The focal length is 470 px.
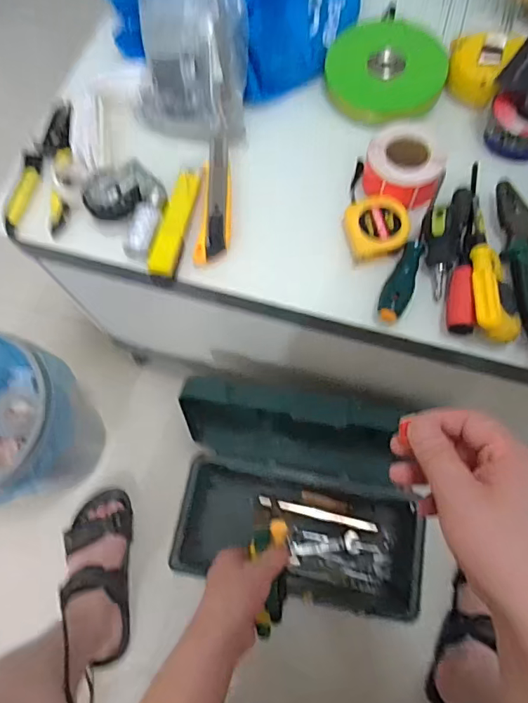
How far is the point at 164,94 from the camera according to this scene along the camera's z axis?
1.555ft

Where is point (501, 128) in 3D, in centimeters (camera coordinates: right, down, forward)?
(23.2, -21.8, 45.6)

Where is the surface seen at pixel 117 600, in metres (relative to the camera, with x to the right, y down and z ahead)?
(-0.230, 0.391, 0.734)

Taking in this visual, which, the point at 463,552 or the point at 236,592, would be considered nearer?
the point at 463,552

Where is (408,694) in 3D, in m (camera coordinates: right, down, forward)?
(0.218, 0.516, 0.704)

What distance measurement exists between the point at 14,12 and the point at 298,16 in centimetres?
119.0

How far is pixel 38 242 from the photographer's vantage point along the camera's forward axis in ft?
1.57

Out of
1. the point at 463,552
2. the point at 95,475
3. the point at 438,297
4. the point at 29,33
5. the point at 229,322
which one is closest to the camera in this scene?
the point at 463,552

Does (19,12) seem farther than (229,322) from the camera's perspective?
Yes

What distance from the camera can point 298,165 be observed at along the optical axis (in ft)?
1.65

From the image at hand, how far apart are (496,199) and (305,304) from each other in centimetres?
20.9

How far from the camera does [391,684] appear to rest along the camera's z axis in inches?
28.00

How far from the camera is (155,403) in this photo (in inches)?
35.17

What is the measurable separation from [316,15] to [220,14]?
0.12 metres

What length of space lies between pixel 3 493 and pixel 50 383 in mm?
159

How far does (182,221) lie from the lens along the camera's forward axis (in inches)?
17.83

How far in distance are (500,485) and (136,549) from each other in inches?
27.93

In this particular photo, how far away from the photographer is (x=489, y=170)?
1.524 ft

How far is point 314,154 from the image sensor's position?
506 millimetres

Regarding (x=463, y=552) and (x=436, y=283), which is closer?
(x=463, y=552)

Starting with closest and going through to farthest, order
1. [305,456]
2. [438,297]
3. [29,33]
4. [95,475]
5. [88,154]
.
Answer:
[438,297]
[88,154]
[305,456]
[95,475]
[29,33]

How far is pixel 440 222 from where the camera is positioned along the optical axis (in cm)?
41.7

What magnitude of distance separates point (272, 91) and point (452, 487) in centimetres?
44.6
